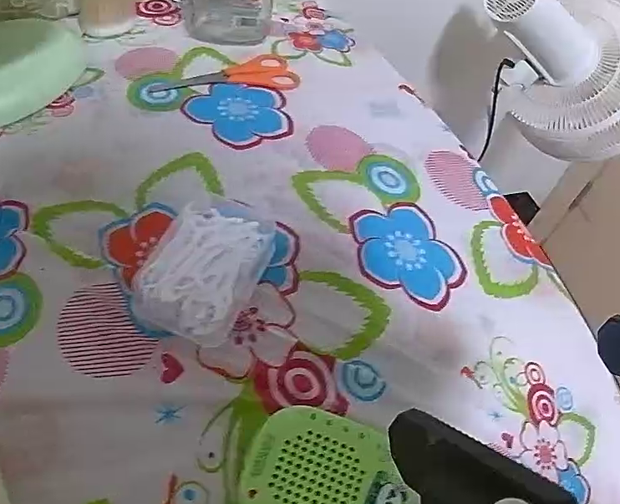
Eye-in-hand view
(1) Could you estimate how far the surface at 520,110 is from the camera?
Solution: ~0.714 meters.
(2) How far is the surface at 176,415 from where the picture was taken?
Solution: ~0.251 meters.
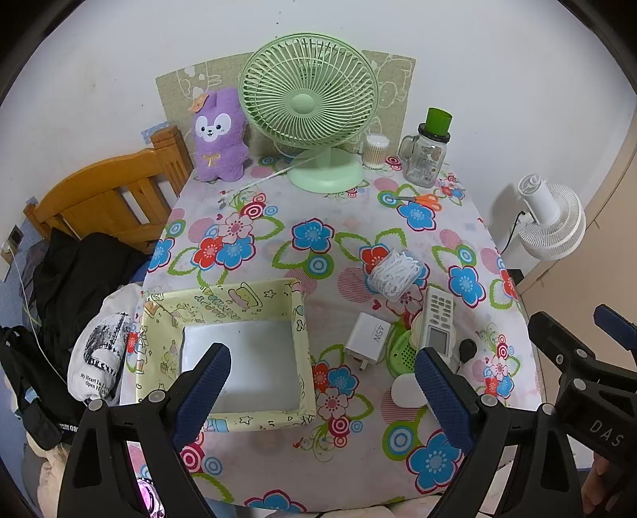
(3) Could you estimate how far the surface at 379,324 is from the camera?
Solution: ~0.315 meters.
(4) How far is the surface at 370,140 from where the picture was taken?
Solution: ~0.489 meters.
